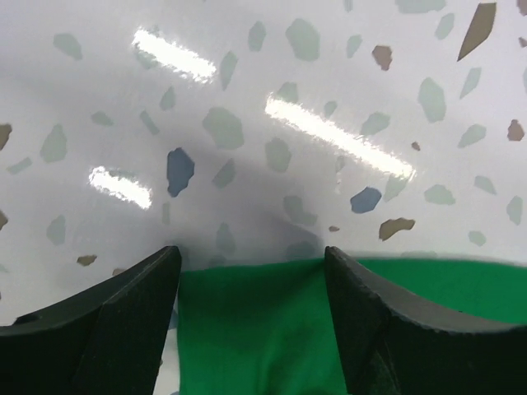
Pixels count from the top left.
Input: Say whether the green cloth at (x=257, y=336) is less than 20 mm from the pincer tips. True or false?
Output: false
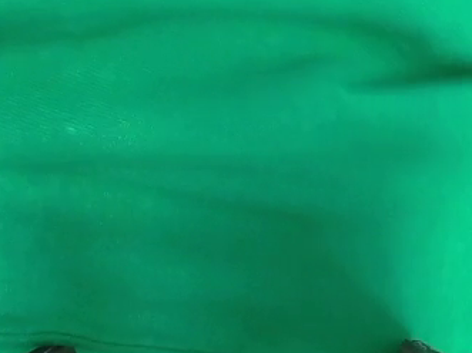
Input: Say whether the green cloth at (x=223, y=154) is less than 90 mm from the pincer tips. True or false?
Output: true
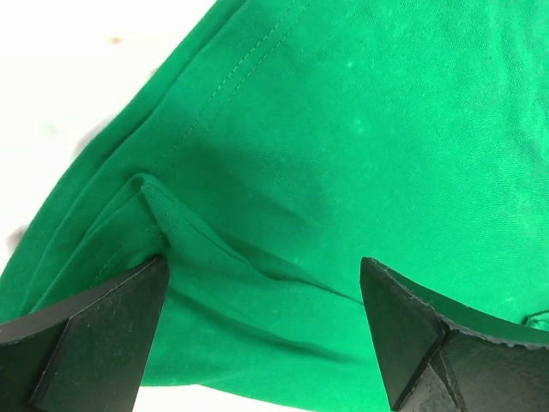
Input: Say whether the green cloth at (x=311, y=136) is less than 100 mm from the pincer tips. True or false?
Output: true
